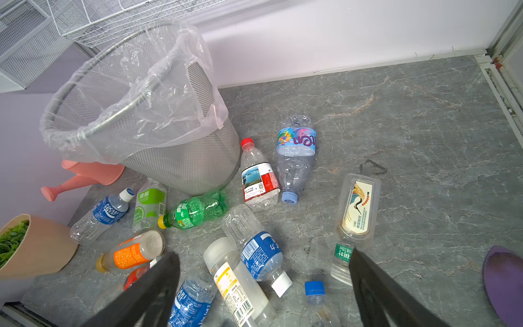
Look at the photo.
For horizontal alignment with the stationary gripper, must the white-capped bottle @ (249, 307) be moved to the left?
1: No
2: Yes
1
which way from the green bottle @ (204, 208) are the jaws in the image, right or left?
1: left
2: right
2
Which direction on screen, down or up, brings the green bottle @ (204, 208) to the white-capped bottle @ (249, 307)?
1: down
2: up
1
